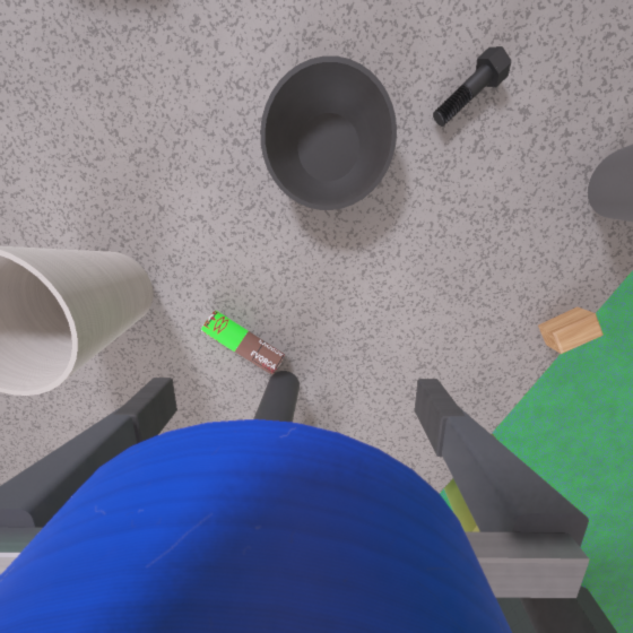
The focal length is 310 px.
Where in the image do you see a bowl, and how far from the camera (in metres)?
(328, 132), 0.215 metres

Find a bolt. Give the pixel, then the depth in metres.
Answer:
(485, 75), 0.191 metres

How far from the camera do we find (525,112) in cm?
20.9

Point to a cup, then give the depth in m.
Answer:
(42, 323), 0.226 m

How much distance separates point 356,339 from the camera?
10.46 inches

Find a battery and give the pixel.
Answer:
[242,341]

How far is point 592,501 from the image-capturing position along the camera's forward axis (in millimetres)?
1337

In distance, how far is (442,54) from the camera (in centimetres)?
20.2

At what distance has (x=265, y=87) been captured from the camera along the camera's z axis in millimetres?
213

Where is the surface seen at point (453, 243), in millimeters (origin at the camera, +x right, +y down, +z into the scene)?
(107, -57, 237)

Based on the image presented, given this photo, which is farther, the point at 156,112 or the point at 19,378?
the point at 156,112

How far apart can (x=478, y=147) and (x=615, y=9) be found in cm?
10.4

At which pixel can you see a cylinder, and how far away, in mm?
(279, 398), 236 mm

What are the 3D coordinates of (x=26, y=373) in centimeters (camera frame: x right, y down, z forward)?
(-18.6, 3.7, 19.6)

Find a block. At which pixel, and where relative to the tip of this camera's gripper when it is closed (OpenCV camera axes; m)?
[571,329], offset (0.202, -0.021, 0.110)

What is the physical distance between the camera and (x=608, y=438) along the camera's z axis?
4.061 feet

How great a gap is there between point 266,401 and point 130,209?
0.19 m

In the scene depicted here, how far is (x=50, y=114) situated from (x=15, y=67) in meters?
0.04

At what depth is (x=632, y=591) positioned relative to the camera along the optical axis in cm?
148.7

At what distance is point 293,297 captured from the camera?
25.7cm

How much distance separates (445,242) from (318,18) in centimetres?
17.4
